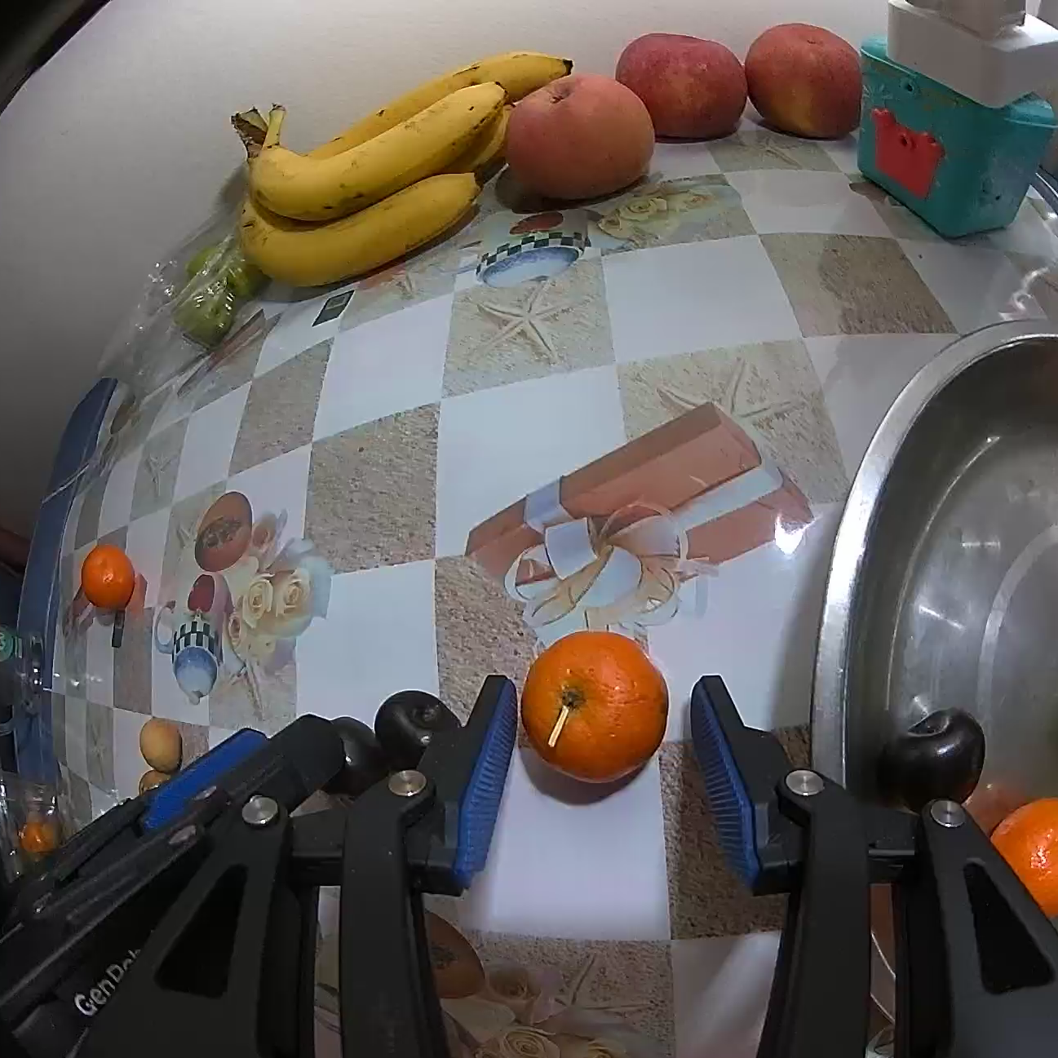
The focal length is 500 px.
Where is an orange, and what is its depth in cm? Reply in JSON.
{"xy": [594, 704], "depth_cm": 10.8}
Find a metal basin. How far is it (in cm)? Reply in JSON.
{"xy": [836, 621], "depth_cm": 9.8}
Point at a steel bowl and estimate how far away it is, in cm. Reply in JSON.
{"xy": [1010, 506], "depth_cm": 12.1}
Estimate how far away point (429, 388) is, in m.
0.179
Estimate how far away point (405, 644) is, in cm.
15.4
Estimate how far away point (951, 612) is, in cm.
11.9
